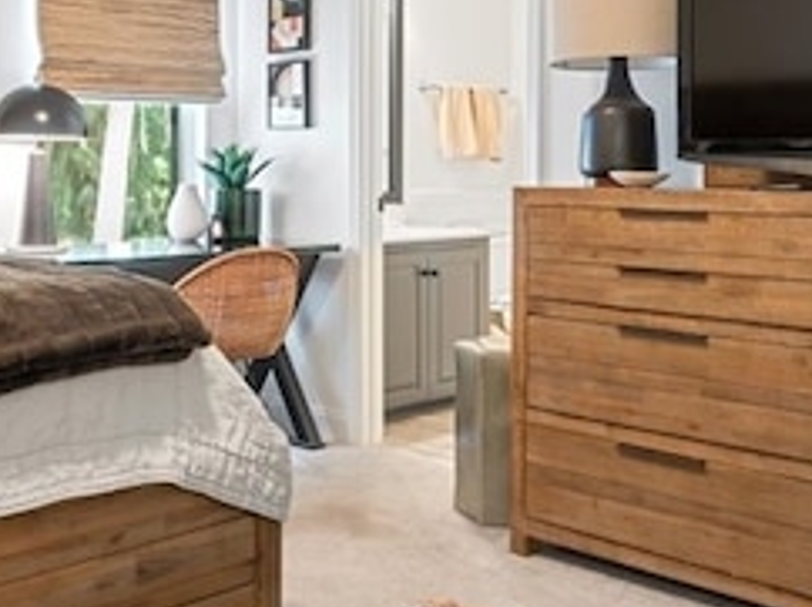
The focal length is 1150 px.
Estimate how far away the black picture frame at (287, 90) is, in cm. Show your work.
Opposite edges: (290, 58), (290, 131)
True span ~ 28.5 cm
Span in pixels = 131 - 58 = 73 px
Depth = focal length * true span / span in pixels = 1150 * 28.5 / 73 = 449.0 cm
